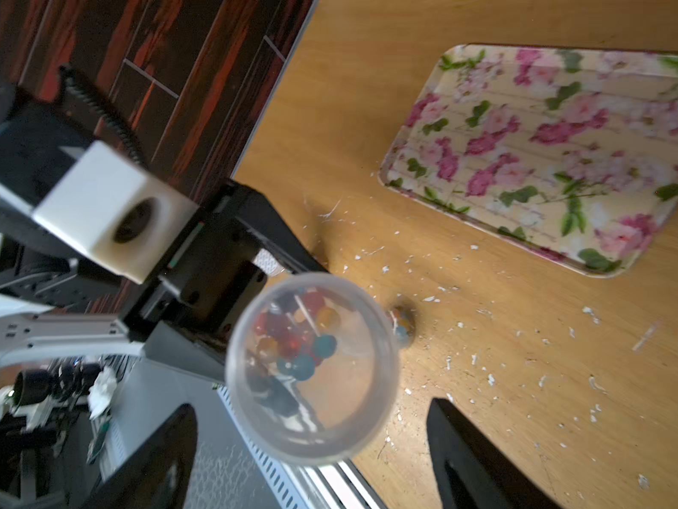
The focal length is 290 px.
### Would you say the flowered tray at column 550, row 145 is left or right of the gripper?
right

### Determine the axial distance between the fingertips and the flowered tray.
around 0.286 metres

